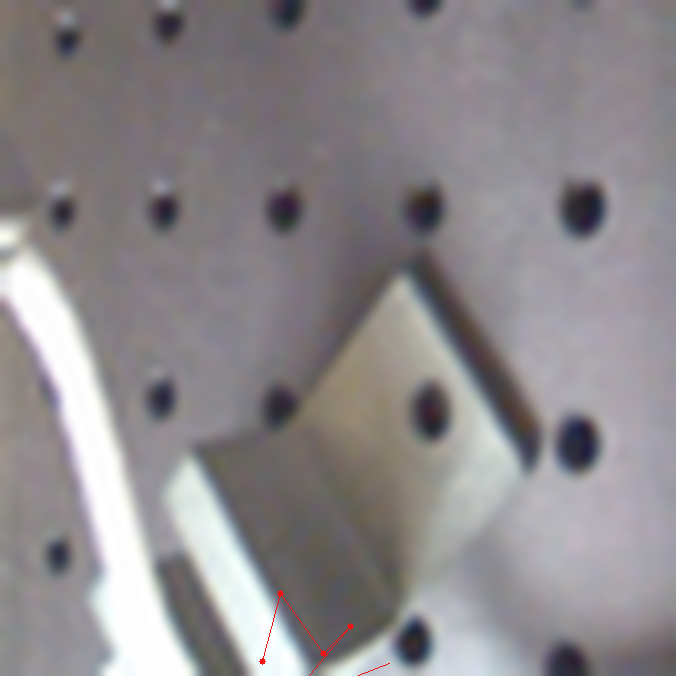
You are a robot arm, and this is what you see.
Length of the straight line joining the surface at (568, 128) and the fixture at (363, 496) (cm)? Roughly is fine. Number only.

5

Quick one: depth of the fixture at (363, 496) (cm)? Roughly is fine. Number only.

16

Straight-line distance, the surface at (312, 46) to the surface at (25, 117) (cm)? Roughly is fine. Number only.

7

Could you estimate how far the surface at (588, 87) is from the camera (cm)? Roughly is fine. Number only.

15

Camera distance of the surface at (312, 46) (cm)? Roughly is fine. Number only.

17

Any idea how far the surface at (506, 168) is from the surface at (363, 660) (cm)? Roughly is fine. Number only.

6

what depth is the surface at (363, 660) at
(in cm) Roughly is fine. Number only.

17

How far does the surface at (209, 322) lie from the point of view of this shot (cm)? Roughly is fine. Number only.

18

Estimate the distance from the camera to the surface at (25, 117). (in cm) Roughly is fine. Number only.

20

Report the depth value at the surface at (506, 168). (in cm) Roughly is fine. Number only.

16

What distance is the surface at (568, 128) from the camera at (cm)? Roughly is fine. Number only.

15

